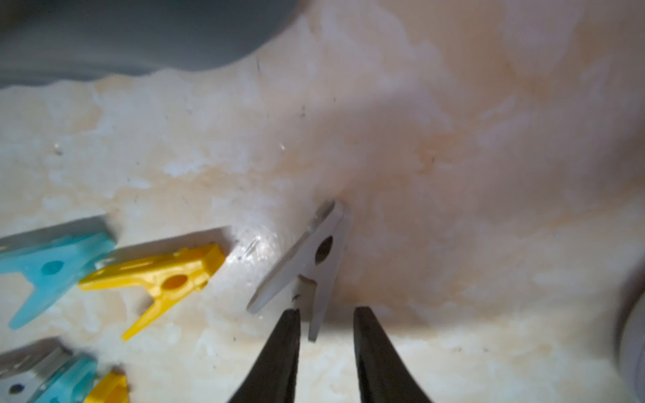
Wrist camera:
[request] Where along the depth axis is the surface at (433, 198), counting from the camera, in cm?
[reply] 9 cm
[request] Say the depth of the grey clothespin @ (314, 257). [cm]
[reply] 9 cm
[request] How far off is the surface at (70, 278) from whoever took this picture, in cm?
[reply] 9 cm
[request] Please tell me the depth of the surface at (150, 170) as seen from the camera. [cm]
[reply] 9 cm
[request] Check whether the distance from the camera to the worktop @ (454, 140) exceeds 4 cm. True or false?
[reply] True
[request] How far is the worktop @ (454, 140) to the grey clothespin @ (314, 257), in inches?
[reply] 3 in
